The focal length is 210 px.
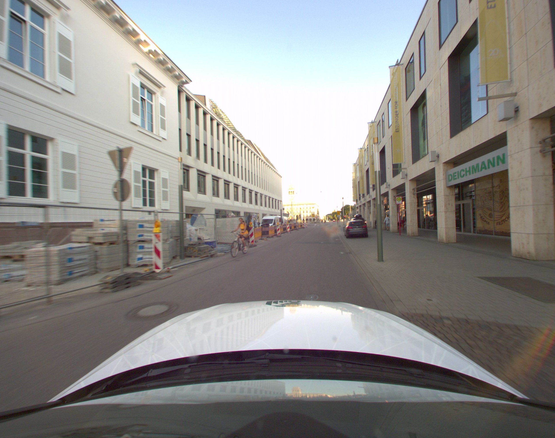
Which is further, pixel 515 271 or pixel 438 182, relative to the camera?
pixel 438 182

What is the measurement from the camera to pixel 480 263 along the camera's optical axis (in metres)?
6.42

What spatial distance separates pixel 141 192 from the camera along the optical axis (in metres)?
13.3

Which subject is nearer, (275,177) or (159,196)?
(159,196)

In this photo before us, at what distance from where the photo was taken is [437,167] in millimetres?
11819

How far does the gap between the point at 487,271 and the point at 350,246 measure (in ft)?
22.5

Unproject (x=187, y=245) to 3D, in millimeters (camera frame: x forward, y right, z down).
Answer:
(9832, -4148, 1218)

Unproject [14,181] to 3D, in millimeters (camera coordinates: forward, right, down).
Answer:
(8289, -10055, -1406)

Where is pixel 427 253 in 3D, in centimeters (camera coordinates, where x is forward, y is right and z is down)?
(846, 601, 138)

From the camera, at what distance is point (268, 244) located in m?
14.9

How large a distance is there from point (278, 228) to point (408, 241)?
12489 millimetres

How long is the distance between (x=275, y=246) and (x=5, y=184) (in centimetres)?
1165

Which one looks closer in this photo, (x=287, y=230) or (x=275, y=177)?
(x=287, y=230)

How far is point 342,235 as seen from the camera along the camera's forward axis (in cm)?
2172

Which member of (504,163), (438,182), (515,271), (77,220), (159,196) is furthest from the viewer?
(159,196)

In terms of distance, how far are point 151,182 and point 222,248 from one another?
7.00 m

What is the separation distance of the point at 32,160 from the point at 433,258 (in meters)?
15.9

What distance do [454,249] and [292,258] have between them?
7.09 meters

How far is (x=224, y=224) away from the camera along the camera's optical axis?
50.1 ft

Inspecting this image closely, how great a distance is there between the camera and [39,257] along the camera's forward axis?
18.7 ft

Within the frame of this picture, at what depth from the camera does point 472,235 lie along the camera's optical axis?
46.0 feet

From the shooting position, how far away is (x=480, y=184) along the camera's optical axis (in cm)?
1331

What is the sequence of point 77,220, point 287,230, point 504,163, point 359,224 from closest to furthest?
point 504,163 < point 77,220 < point 359,224 < point 287,230
